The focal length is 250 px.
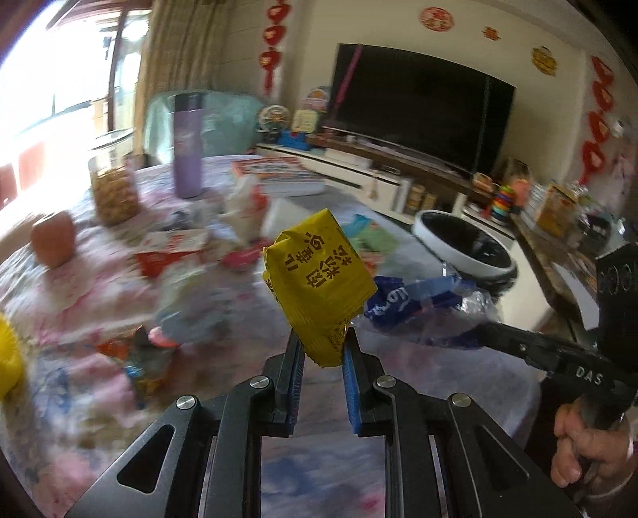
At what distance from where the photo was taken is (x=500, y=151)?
3.830ft

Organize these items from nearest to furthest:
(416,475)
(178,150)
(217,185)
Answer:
(416,475) < (178,150) < (217,185)

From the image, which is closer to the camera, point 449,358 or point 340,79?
point 449,358

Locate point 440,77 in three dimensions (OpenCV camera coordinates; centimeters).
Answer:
(71.9, -120.6, 102.7)

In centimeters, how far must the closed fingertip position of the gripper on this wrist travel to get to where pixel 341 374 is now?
8.3

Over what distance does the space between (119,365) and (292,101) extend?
2205 mm

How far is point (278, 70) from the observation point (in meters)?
1.532

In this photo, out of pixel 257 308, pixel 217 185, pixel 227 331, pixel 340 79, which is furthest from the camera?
pixel 340 79

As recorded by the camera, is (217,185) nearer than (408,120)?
Yes

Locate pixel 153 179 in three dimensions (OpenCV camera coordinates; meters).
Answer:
(-0.388, -0.220, 0.443)

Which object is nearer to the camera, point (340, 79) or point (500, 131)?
point (500, 131)

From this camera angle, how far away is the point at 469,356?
0.772ft

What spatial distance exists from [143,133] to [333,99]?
1611mm

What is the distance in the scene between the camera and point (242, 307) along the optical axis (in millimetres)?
232

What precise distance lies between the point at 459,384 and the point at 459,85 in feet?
5.360

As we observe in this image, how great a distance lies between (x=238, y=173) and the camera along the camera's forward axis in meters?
0.457

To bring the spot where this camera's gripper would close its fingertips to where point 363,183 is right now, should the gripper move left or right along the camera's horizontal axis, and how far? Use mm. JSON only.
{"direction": "right", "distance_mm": 250}

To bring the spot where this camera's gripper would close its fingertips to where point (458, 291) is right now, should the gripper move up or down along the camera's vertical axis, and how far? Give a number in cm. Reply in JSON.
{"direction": "up", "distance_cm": 2.4}

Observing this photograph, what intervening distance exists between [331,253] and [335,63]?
1879mm

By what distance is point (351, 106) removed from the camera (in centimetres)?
140.7

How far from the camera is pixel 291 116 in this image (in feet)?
5.751

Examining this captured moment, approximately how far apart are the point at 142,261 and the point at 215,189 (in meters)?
0.273

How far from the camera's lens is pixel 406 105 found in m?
1.240

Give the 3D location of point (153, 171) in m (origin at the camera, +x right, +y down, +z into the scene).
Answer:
(-0.431, -0.265, 0.485)

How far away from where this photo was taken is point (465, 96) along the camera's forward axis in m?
1.014

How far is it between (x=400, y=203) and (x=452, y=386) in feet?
4.451

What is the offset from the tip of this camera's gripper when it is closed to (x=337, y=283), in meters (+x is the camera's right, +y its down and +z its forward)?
(0.006, -0.032, -0.032)
